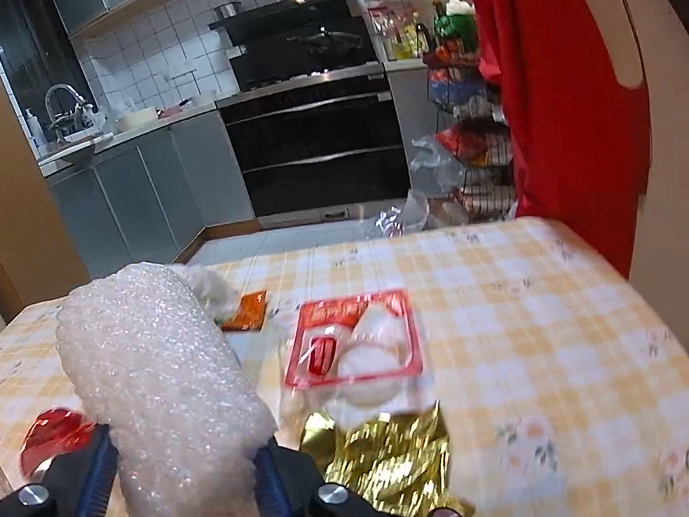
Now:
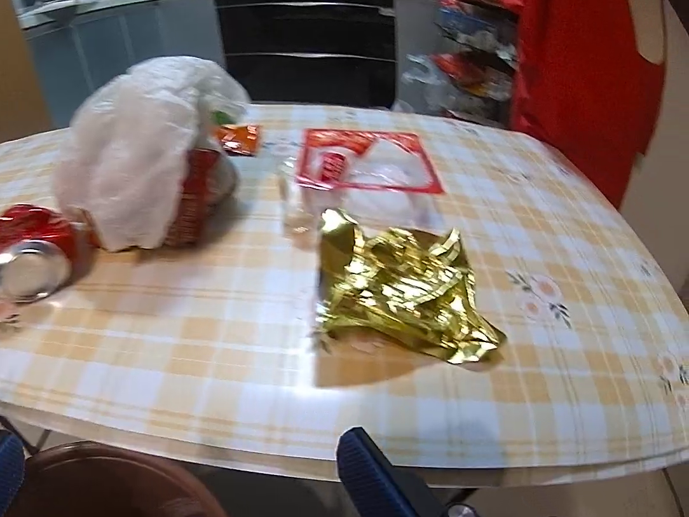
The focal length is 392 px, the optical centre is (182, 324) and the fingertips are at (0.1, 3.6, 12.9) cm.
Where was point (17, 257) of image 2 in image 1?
[53, 460]
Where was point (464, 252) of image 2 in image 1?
[445, 421]
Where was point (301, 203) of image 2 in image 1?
[296, 393]
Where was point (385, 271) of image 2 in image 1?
[363, 465]
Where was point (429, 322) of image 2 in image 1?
[402, 510]
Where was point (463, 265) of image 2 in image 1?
[441, 437]
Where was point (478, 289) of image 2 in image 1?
[456, 460]
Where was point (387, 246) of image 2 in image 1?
[365, 439]
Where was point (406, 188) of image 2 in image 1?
[386, 373]
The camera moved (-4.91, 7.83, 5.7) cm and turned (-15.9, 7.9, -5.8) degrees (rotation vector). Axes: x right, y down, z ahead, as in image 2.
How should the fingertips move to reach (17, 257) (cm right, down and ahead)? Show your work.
In image 1: (53, 460)
Lens distortion: too large to triangulate
Depth by eye ≈ 28.0 cm
Right of the camera ≈ -12.7 cm
Down from the camera ≈ -5.2 cm
Offset = (right, down, depth) - fingertips = (-12.7, -5.2, 28.0) - (0.1, 3.6, 12.9) = (-12.8, -8.8, 15.1) cm
Between the fingers? no
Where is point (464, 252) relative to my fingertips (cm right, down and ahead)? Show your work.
In image 1: (445, 421)
Lens distortion: too large to triangulate
Depth by eye ≈ 24.0 cm
Right of the camera ≈ 21.7 cm
Down from the camera ≈ -5.6 cm
Offset = (right, down, depth) - fingertips = (21.7, -5.6, 24.0) - (0.1, 3.6, 12.9) = (21.6, -9.2, 11.1) cm
Between the fingers? no
